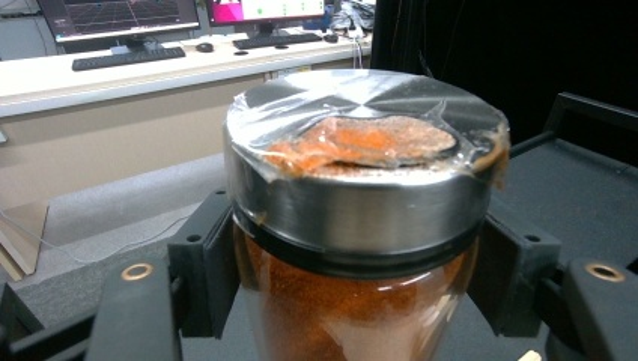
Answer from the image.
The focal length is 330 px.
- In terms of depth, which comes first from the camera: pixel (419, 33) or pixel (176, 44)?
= pixel (419, 33)
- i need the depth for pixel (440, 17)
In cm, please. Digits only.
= 114.5
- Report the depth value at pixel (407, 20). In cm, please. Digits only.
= 113.9
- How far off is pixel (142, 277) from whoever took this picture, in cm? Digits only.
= 6.2
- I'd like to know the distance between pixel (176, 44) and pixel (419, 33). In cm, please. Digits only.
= 119.7
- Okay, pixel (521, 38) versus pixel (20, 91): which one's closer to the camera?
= pixel (521, 38)
